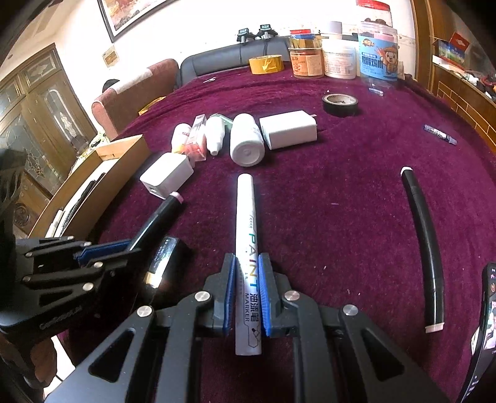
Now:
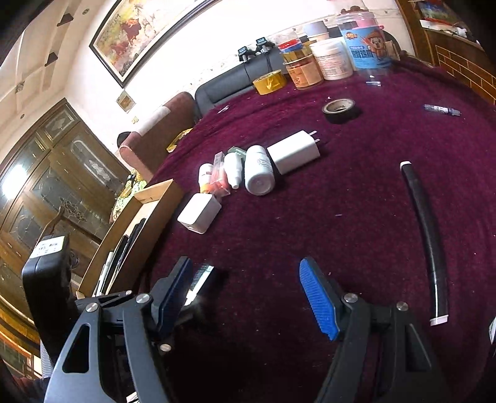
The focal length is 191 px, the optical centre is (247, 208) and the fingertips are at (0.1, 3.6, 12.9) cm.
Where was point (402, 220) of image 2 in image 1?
[400, 223]
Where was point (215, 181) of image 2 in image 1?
[192, 143]
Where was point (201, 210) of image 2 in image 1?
[169, 172]
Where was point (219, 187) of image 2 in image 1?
[195, 150]
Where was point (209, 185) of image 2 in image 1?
[183, 146]
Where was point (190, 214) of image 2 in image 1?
[154, 175]
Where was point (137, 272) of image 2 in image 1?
[84, 237]
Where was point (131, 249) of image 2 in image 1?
[81, 207]
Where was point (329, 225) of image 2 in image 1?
[324, 213]
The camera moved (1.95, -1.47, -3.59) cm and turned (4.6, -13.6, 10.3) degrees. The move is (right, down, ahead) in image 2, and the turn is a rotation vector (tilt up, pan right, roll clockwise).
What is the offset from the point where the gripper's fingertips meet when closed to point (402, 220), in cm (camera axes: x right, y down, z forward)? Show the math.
In image 1: (400, 223)
Lens distortion: too large to triangulate
Depth by eye ≈ 12.1 cm
Right of the camera ≈ 13.0 cm
Down from the camera ≈ 1.0 cm
From the fingertips = (right, down, depth) - fingertips = (13.0, 1.0, 12.1) - (0.1, 3.6, 12.9) = (12.9, -2.6, -0.8) cm
Is that point where the fingertips would close? no
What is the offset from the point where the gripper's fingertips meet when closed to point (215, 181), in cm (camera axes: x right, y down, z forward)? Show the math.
In image 1: (192, 143)
Lens distortion: too large to triangulate
Depth by eye ≈ 27.7 cm
Right of the camera = (x - centre x) · depth / focal length = (215 - 247) · 27.7 / 191 = -4.6 cm
Down from the camera = (y - centre y) · depth / focal length = (181 - 208) · 27.7 / 191 = -3.9 cm
From the fingertips = (right, down, depth) - fingertips = (-4.6, -3.9, 27.7) - (0.1, 3.6, 12.9) = (-4.7, -7.5, 14.8) cm
Is that point where the fingertips would close? no
